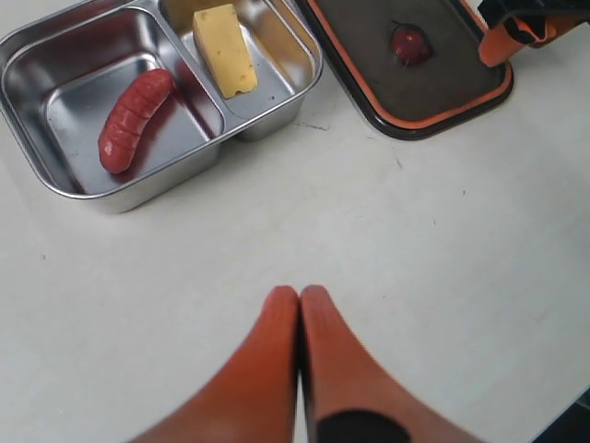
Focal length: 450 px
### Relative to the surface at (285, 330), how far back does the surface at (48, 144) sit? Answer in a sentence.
In this image, the surface at (48, 144) is behind the surface at (285, 330) by roughly 26.0 centimeters.

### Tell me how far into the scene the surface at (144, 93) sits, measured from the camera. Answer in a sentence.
From the look of it, the surface at (144, 93) is 36.1 centimeters from the camera.

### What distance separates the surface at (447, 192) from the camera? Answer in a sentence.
The z-distance from the camera to the surface at (447, 192) is 38.7 centimeters.

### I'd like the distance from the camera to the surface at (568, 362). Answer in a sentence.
From where the picture was taken, the surface at (568, 362) is about 34.4 centimeters away.

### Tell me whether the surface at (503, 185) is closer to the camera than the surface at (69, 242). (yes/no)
No

